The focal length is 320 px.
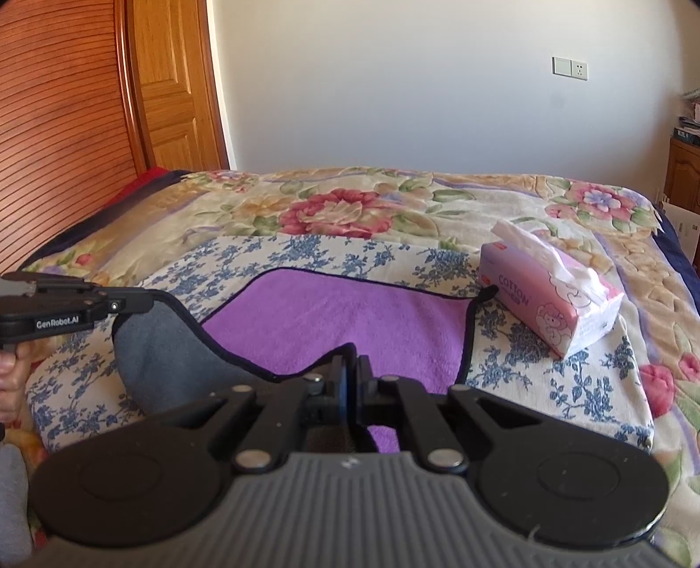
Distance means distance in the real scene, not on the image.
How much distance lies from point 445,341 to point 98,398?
1.181 feet

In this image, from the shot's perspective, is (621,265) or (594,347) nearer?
(594,347)

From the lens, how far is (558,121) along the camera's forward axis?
1112mm

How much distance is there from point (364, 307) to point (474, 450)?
290 millimetres

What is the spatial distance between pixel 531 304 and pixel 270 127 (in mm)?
1807

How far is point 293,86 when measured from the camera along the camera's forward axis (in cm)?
150.8

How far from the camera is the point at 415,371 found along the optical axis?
26.7 centimetres

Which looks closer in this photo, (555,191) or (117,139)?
(555,191)

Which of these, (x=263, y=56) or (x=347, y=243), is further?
(x=263, y=56)

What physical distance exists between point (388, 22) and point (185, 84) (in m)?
1.136

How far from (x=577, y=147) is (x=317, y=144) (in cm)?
132.9

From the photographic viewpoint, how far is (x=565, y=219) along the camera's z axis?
0.561 m

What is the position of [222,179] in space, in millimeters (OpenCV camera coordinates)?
(-405, -335, 951)

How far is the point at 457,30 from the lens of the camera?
1070mm

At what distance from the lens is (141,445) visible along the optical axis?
5.2cm

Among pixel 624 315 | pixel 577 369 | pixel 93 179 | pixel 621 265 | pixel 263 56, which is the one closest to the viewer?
pixel 577 369

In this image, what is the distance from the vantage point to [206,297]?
0.407m

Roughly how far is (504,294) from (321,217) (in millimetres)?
432

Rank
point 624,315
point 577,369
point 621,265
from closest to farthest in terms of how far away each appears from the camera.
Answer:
1. point 577,369
2. point 624,315
3. point 621,265

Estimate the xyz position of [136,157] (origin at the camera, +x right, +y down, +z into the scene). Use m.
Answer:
(-0.696, -0.413, 0.838)

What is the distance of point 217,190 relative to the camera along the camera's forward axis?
0.868 metres

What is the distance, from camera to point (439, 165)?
4.840 ft

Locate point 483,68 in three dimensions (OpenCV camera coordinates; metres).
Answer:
(0.593, -0.959, 1.134)
